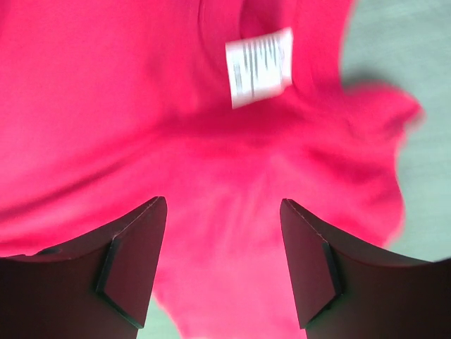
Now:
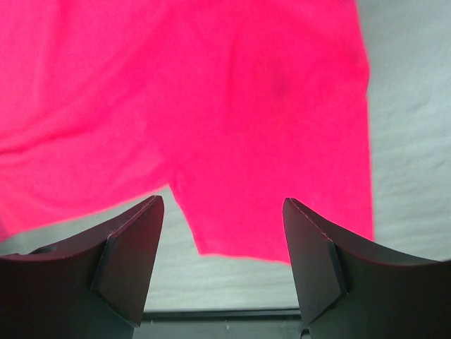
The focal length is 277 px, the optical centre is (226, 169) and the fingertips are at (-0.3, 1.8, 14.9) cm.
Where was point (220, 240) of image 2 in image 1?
[205, 329]
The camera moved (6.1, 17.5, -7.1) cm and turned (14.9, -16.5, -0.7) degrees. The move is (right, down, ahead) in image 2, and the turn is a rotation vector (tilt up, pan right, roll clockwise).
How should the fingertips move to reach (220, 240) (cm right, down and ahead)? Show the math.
Same point in image 1: (205, 329)
Lens distortion: small
With the camera's turn undone = (205, 329) rotated by (-14.9, 16.5, 0.7) degrees = (288, 451)
Parallax in y = 451 - 240 = 211 px
Pixels from centre = 451 - 169 = 282 px
Depth = (focal length · move down - pixels from centre · move ahead) / parallax = (277 · 17.5 - 282 · (-7.1)) / 211 = (4847.5 - (-2002.2)) / 211 = 6849.7 / 211 = 32.5 cm
Right of the camera = (x - centre x) · depth / focal length = (220 - 226) · 32.5 / 277 = -0.7 cm
Down from the camera = (y - centre y) · depth / focal length = (240 - 169) · 32.5 / 277 = 8.3 cm
From the fingertips = (right, down, depth) - fingertips = (-0.7, 8.3, 32.5) - (-0.3, 1.8, 14.9) = (-0.4, 6.5, 17.6) cm
Would the fingertips close on that exact spot? no
